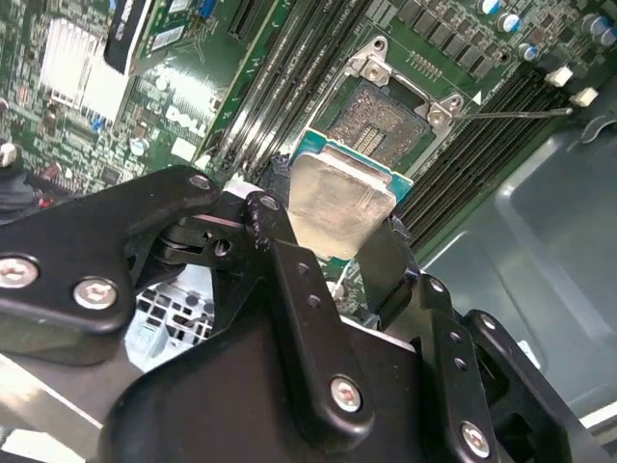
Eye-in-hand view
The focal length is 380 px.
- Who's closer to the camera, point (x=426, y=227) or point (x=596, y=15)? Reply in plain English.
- Of point (x=426, y=227) and point (x=596, y=15), the lower depth value goes to point (x=596, y=15).
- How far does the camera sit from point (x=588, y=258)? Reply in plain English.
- From where the picture was taken, point (x=588, y=258) is about 17.9cm away.
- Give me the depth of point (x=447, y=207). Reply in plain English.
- Looking through the camera, point (x=447, y=207) is about 25.9cm away.
